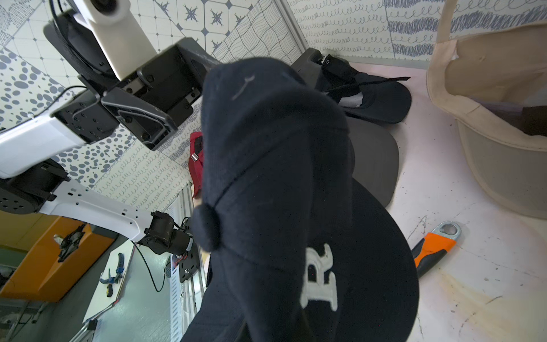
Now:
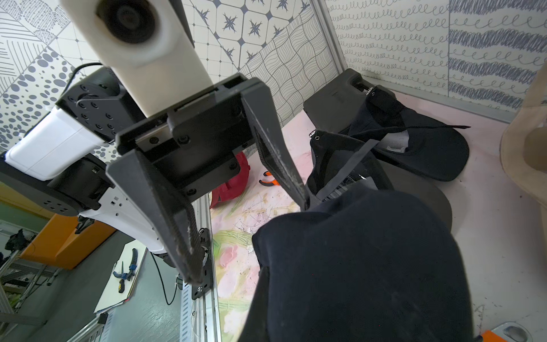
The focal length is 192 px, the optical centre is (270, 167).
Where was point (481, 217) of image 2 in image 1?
[422, 148]
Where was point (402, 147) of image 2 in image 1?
[357, 104]
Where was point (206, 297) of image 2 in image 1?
[193, 278]
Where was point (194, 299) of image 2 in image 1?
[182, 282]
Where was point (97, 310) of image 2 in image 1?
[85, 320]
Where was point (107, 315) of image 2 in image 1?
[96, 321]
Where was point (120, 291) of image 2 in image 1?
[108, 296]
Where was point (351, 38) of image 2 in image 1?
[308, 19]
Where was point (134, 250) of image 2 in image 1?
[120, 254]
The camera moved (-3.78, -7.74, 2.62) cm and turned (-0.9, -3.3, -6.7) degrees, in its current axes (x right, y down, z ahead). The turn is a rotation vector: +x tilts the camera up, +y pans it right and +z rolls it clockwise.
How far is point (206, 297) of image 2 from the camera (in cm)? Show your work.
Same point in image 1: (193, 278)
Lens distortion: small, but non-square pixels can throw off triangulation
Depth: about 51.2 cm
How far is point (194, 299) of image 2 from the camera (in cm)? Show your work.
Same point in image 1: (182, 282)
Lens distortion: small, but non-square pixels can throw off triangulation
Depth: about 52.7 cm
